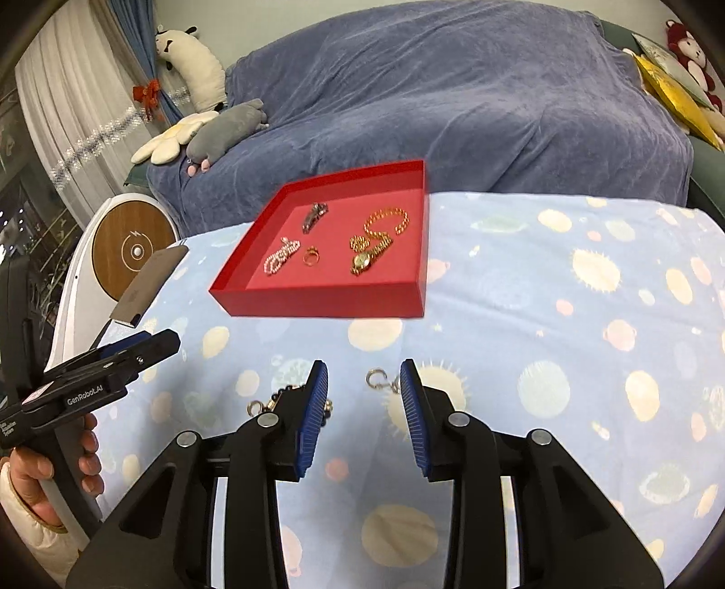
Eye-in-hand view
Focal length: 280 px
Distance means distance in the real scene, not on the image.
Input: Can you measure the spot at [575, 315] to the spot at [216, 357]? Round it.
Output: About 38 cm, straight-line.
Input: depth of the spot at [355, 422]
Round it.
Output: I'd say 20 cm.
Input: How far is the spot at [575, 315] from me, looking through this camera? Round it.
Output: 20 cm.
Input: Distance of the spot at [502, 363] from the lens? Round it.
Output: Maybe 20 cm.
Input: How far from the camera would you say the spot at [216, 357] is? Round it.
Output: Roughly 29 cm from the viewpoint.
Input: What's the camera depth reading for the spot at [239, 202]? Round it.
Output: 95 cm, roughly.
Input: For this image, determine the depth of the spot at [162, 107]. Round it.
Output: Approximately 106 cm.
